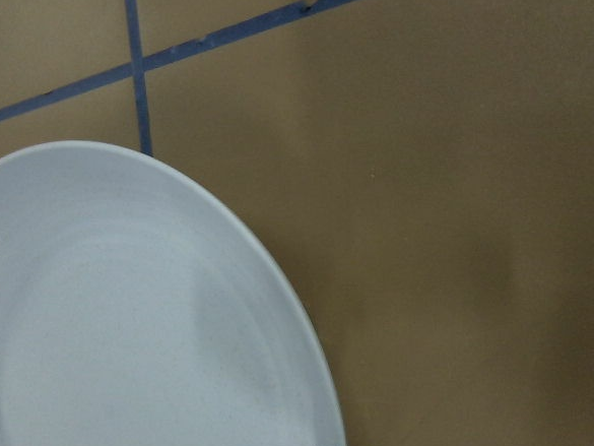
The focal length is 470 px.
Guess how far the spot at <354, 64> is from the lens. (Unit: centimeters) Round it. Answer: 25 centimeters.
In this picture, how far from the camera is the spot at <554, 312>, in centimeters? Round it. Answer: 21 centimeters.
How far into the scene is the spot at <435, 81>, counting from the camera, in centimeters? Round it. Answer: 23 centimeters.
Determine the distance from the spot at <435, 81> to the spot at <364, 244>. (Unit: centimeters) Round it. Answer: 9 centimeters.
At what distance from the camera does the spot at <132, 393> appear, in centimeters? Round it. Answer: 20 centimeters.
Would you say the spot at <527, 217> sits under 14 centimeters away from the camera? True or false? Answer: False.
